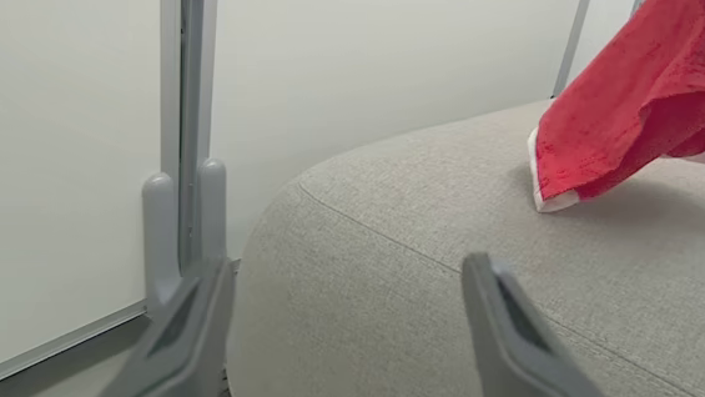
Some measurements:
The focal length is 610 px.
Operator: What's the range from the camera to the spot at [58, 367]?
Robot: 73.3 centimeters.
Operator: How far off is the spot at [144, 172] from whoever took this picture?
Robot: 68.5 centimeters.
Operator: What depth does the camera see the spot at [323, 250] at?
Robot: 45.2 centimeters.
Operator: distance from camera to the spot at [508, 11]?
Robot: 116.0 centimeters.
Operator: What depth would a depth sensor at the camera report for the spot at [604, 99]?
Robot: 39.5 centimeters.
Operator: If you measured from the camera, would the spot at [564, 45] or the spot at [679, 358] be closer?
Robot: The spot at [679, 358].
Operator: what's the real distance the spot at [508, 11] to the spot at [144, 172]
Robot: 78.0 centimeters.
